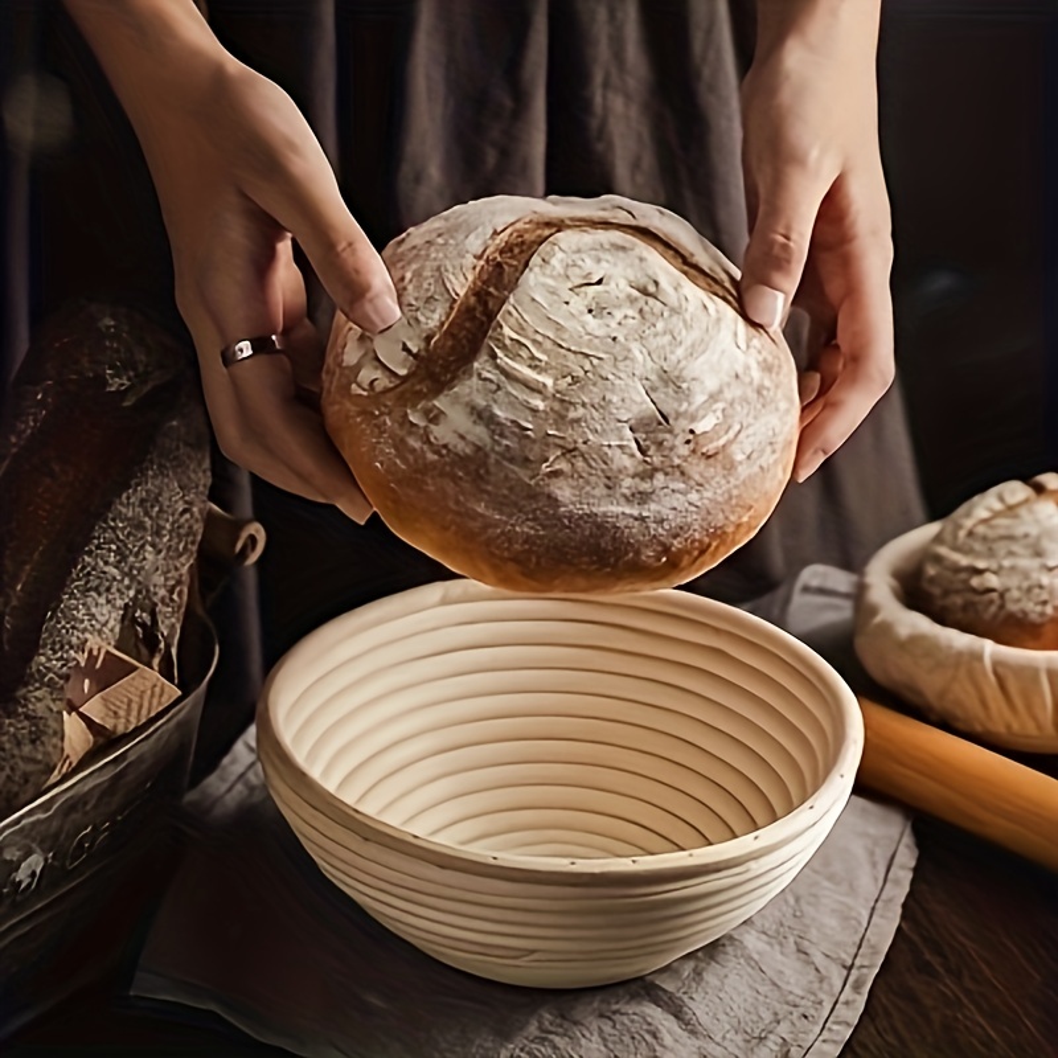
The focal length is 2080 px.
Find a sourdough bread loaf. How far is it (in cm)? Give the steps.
Pixel: (565, 398)
Edge pixels: (331, 351), (795, 442)
Size in pixels = √((795 − 331)² + (442 − 351)²) = 473 px
True size ≈ 16.2 cm
Distance from the camera = focal length × true size / size in pixels = 2080 × 16.2 / 473 = 71.2 cm
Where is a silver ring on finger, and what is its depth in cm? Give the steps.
Pixel: (251, 348)
Edge pixels: (221, 356), (283, 341)
Size in pixels = √((283 − 221)² + (356 − 341)²) = 64 px
True size ≈ 2.3 cm
Distance from the camera = focal length × true size / size in pixels = 2080 × 2.3 / 64 = 74.8 cm
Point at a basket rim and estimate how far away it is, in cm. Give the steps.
Pixel: (548, 864)
Edge pixels: (257, 726), (854, 758)
Size in pixels = √((854 − 257)² + (758 − 726)²) = 598 px
True size ≈ 21.1 cm
Distance from the camera = focal length × true size / size in pixels = 2080 × 21.1 / 598 = 73.4 cm
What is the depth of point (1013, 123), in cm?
93.8
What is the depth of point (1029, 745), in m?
0.901
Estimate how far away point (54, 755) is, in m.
0.828
